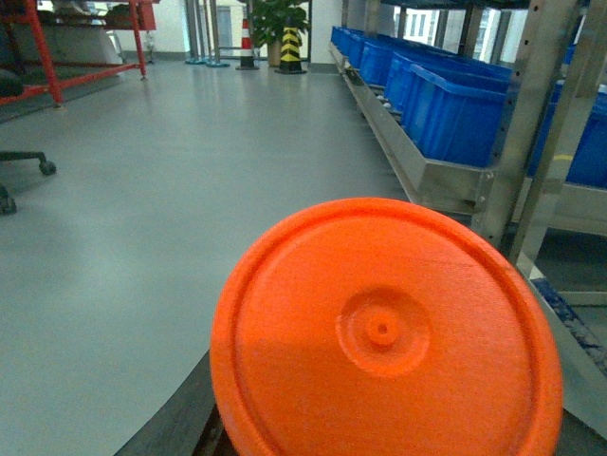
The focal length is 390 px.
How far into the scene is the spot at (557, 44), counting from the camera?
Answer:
25.0 in.
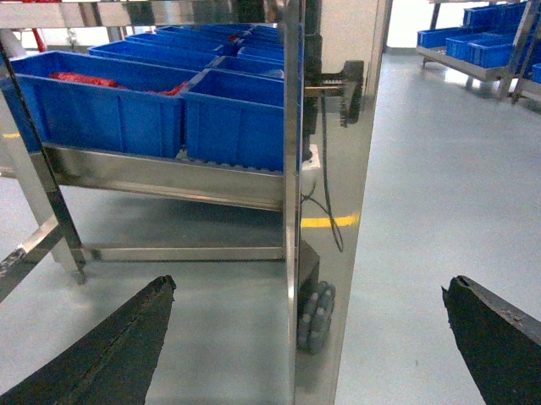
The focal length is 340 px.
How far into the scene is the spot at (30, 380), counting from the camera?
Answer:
2.6 in.
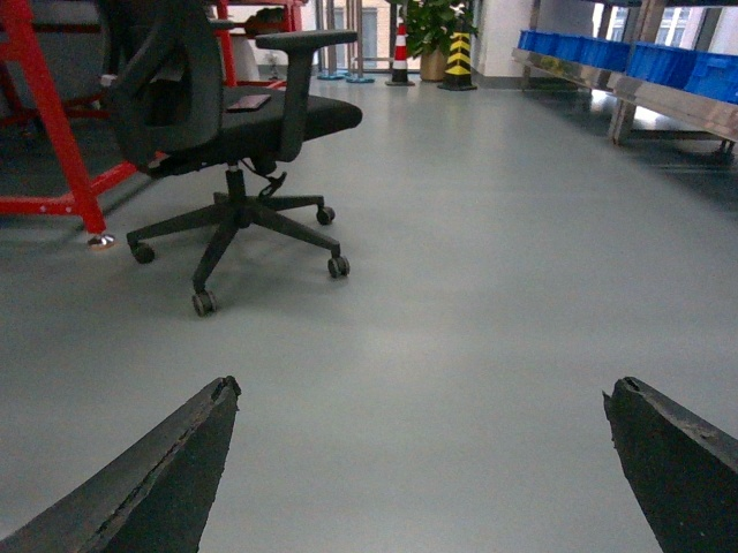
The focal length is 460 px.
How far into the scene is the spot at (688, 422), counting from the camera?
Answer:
3.2 in.
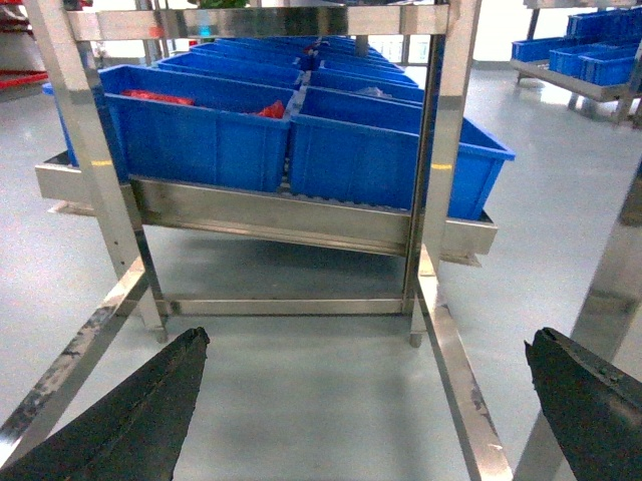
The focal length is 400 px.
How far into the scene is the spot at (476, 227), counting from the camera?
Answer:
34.2 in.
